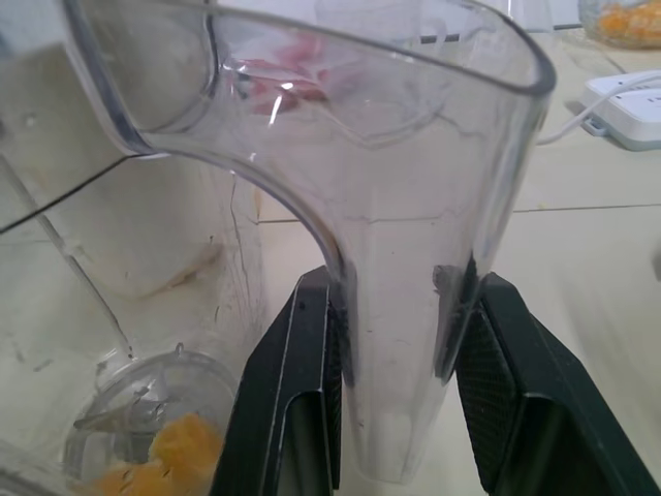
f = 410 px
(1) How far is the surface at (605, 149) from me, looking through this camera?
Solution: 31.3cm.
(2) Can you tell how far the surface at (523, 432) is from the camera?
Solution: 6.0cm.
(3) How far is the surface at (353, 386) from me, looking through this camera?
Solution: 8.2cm.
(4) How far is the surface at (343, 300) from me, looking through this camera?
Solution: 7.6cm.
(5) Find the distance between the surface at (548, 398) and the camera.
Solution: 5.8cm.
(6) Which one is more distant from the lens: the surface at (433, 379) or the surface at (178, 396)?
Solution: The surface at (178, 396).
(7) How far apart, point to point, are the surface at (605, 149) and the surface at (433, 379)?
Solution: 32.1cm.
